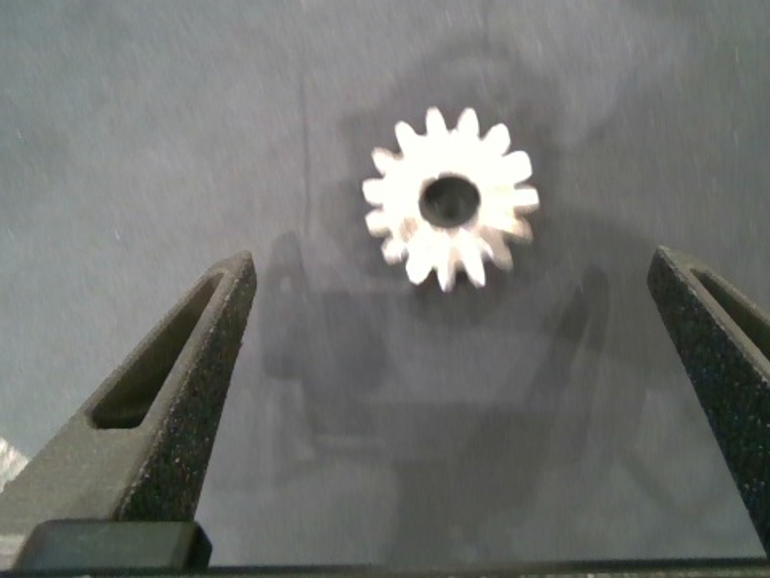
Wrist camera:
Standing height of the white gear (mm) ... 25
